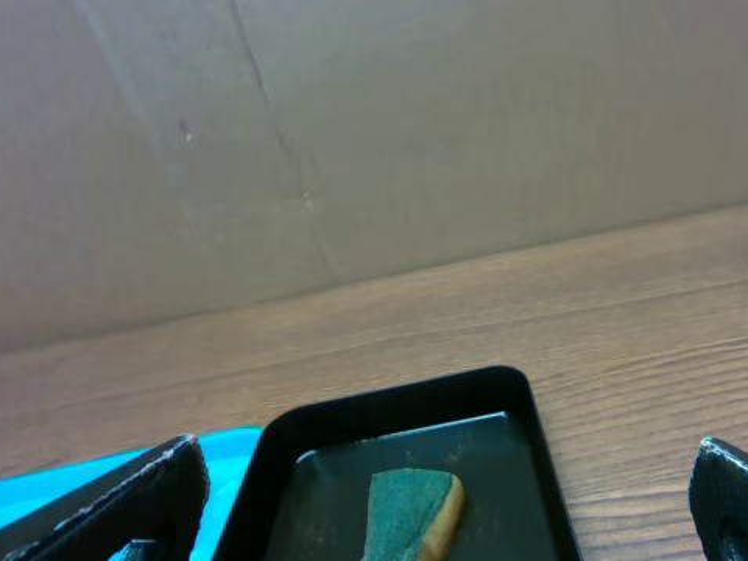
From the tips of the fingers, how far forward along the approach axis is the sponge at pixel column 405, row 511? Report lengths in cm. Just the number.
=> 12.7
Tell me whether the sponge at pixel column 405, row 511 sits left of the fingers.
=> yes
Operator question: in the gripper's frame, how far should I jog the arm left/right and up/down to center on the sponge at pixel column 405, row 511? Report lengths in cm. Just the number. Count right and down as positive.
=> [-2.3, 16.1]
